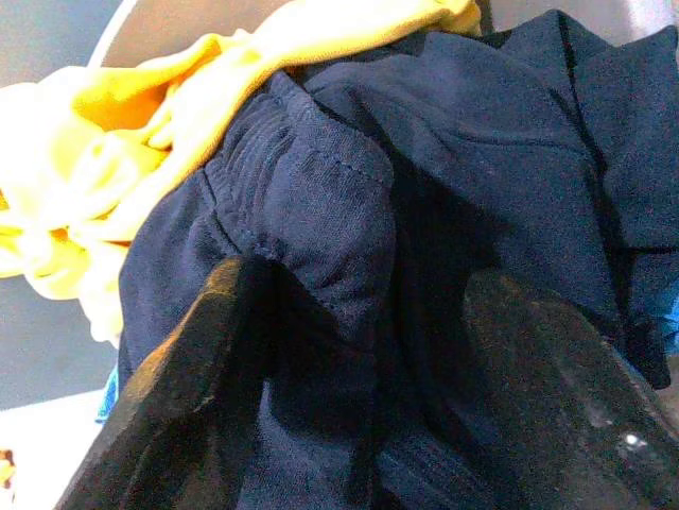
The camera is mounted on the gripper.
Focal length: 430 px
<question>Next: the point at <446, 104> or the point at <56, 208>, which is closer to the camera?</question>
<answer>point at <446, 104></answer>
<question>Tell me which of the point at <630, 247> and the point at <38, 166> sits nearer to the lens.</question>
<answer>point at <630, 247></answer>
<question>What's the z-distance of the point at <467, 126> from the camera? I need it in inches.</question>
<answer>4.8</answer>
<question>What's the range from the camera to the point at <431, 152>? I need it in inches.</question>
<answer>4.5</answer>
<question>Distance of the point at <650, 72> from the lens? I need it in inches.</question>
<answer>4.7</answer>
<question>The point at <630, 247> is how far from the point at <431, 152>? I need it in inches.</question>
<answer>2.2</answer>
